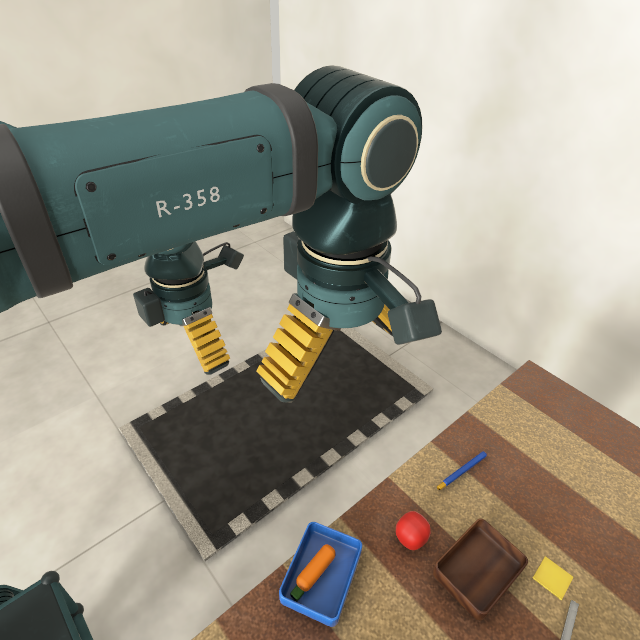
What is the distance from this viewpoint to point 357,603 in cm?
69.6

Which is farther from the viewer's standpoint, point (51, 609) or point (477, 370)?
point (477, 370)

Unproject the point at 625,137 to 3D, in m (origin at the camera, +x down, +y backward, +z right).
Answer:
(-0.558, -1.467, 0.934)

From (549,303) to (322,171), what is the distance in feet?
6.12

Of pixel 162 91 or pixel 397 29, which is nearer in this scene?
pixel 397 29

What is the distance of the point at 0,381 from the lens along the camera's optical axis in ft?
6.65

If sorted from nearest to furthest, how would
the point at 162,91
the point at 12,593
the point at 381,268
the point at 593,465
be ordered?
1. the point at 381,268
2. the point at 593,465
3. the point at 12,593
4. the point at 162,91

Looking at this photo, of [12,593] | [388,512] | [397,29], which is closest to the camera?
[388,512]

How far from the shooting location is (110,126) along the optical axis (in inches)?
8.26

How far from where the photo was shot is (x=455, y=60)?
1.78 metres

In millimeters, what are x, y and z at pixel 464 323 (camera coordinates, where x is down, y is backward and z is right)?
(17, -2289, 689)

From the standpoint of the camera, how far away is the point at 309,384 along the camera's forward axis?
2.02 m

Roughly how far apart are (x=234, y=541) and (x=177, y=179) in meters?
1.54

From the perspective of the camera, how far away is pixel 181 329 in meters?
2.31

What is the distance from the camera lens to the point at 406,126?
27.3 cm

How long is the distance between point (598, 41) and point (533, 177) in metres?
0.45

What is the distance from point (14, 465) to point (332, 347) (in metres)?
1.31

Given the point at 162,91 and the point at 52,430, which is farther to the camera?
the point at 162,91

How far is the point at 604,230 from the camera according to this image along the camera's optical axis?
5.333 ft

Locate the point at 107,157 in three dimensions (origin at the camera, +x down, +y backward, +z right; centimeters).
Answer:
(-6.8, -20.2, -8.9)

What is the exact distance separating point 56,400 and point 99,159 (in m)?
2.05

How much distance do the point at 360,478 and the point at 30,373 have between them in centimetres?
147.2

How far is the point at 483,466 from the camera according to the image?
87.6 centimetres
